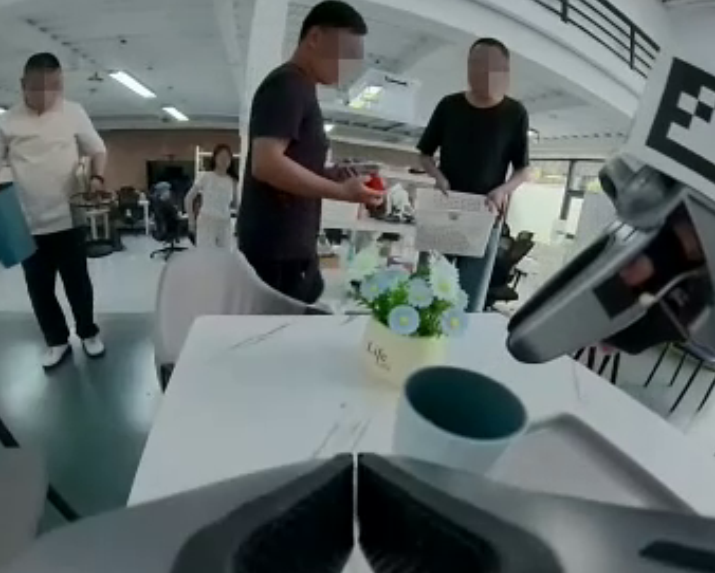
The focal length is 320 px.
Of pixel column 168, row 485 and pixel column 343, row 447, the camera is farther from pixel column 343, row 447.
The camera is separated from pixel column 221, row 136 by 5.42 metres.
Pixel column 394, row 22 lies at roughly 2.04 metres from the camera.
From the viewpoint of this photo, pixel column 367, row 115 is 2.18 metres away.
